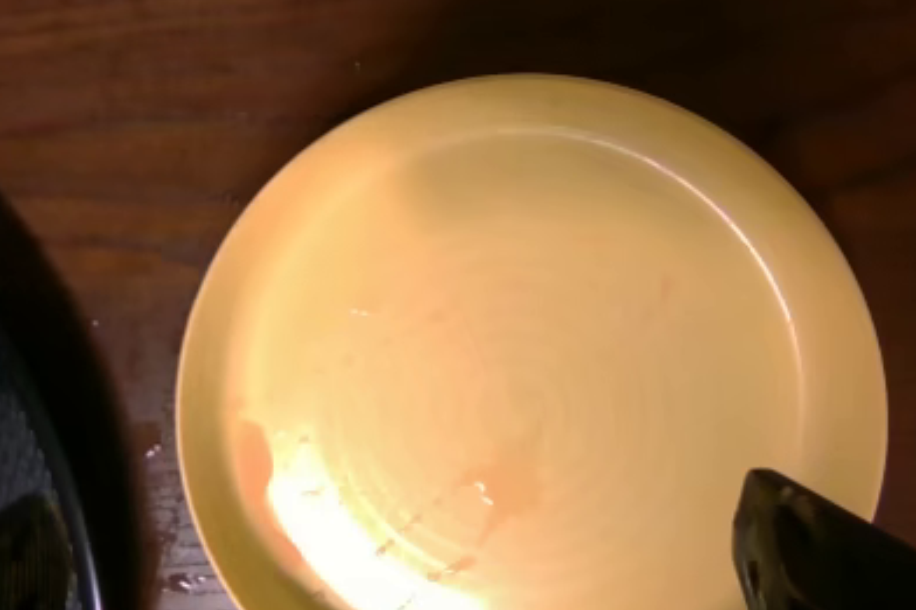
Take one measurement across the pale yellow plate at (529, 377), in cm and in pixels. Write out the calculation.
Real span ≈ 18.7 cm
Opposite edges: (178, 383), (884, 383)
Span in pixels = 884 - 178 = 706 px
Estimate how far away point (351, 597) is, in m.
0.232
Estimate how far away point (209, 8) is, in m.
0.232
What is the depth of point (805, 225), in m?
0.192
